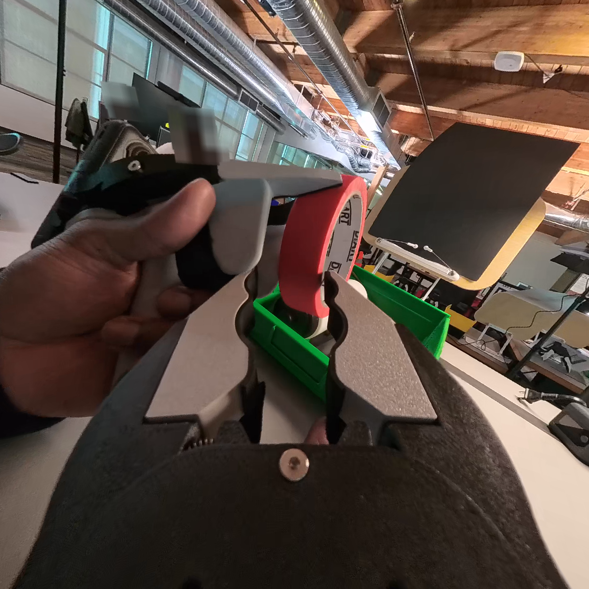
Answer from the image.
The spot at pixel (354, 93) closer than 70 inches to the lens? Return a boolean.
Answer: false
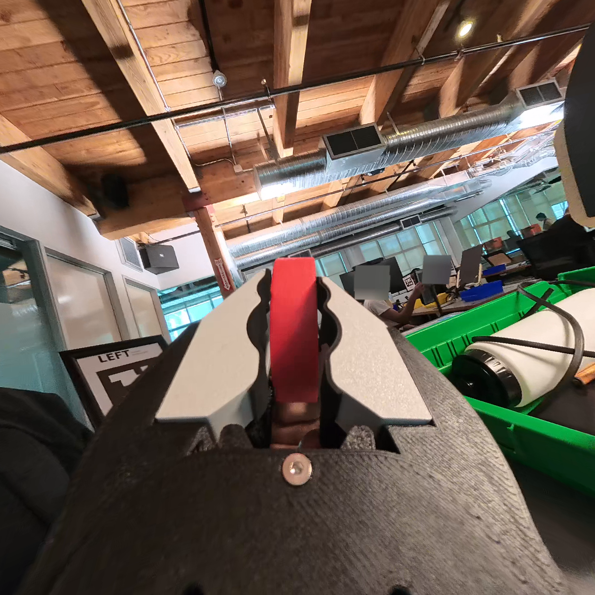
The spot at pixel (231, 290) closer than 50 inches to the lens? Return a boolean.
Answer: false
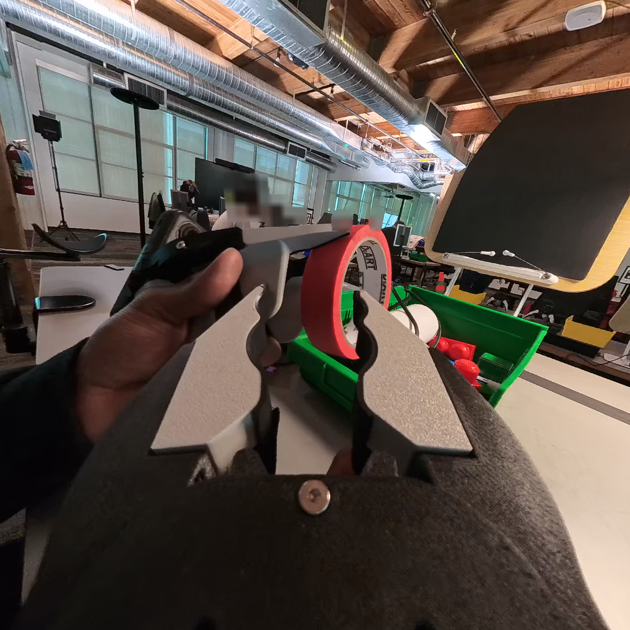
The spot at pixel (67, 392) closer than 13 inches to the lens? Return a boolean.
Answer: true
